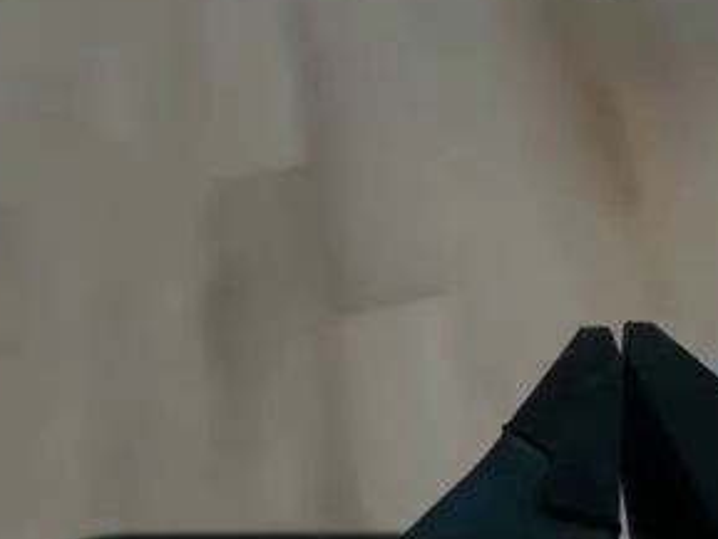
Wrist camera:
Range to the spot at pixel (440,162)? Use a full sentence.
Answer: The range from the camera to the spot at pixel (440,162) is 13.8in.
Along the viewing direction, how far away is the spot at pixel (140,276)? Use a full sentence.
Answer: The image puts the spot at pixel (140,276) at a depth of 13.9in.
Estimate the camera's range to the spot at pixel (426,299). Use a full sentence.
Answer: Along the camera's viewing axis, the spot at pixel (426,299) is 12.7in out.
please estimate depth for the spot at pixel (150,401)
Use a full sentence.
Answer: The image puts the spot at pixel (150,401) at a depth of 12.8in.
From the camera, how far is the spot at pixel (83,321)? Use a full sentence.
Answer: From the lens, the spot at pixel (83,321) is about 13.7in away.
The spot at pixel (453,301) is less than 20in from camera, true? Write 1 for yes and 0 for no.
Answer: 1
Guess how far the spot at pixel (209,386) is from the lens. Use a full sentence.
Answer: Seen from the camera, the spot at pixel (209,386) lies at a depth of 12.7in.
